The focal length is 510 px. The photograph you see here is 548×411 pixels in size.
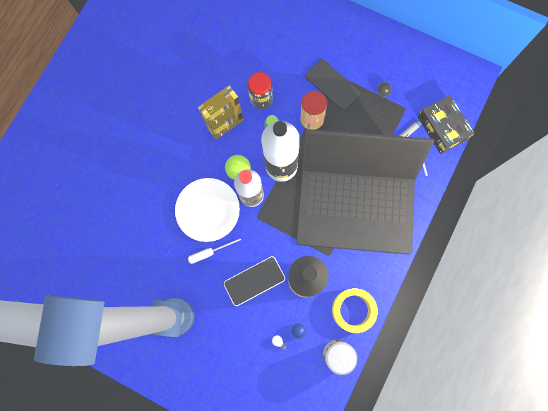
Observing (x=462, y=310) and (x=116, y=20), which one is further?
(x=462, y=310)

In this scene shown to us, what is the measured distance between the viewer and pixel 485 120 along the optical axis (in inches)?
94.27

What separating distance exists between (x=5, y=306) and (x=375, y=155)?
2.943 feet

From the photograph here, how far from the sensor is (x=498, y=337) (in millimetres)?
1308

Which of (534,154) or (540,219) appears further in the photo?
(534,154)

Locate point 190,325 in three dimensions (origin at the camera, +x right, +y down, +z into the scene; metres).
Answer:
(-0.213, 0.307, 1.308)

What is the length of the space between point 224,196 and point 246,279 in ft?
0.757

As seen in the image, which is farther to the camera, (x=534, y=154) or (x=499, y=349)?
(x=534, y=154)

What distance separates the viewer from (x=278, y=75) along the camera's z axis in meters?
1.464

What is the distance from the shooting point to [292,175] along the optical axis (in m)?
1.380

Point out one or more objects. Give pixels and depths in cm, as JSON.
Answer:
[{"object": "box", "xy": [222, 112], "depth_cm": 129.8}, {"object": "ball", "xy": [299, 330], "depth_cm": 129.0}, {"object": "screwdriver", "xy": [205, 253], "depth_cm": 135.2}, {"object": "phone", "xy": [254, 281], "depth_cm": 134.8}]

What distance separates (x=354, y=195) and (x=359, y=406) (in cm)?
118.9

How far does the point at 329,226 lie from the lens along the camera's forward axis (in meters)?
1.366

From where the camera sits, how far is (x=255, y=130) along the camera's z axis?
143.5cm

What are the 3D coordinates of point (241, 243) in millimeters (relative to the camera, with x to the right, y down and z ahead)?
(-86, 101, 1376)

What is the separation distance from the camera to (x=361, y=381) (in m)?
2.189

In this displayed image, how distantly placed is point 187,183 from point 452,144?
71.5cm

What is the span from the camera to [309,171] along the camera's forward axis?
1395 millimetres
